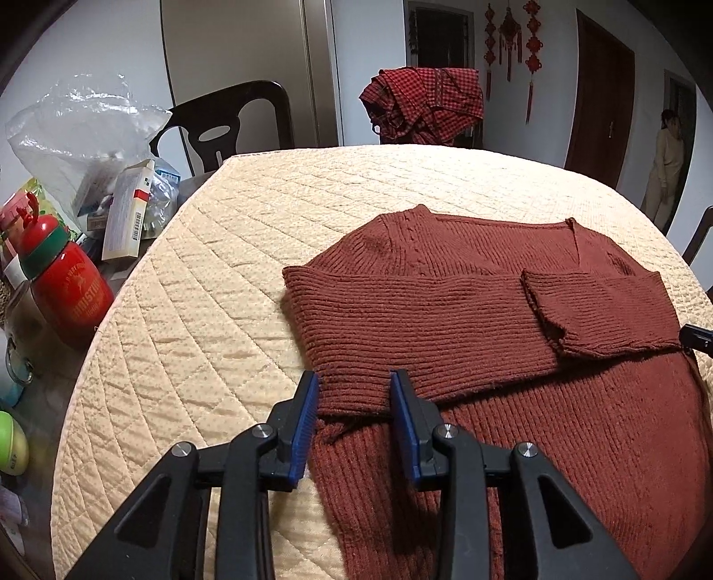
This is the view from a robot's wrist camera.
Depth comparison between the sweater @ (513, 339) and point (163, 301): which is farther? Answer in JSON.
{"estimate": "point (163, 301)"}
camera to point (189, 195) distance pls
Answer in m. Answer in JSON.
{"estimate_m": 0.380}
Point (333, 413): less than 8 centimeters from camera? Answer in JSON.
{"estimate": false}
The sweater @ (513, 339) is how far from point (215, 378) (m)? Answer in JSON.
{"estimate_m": 0.169}
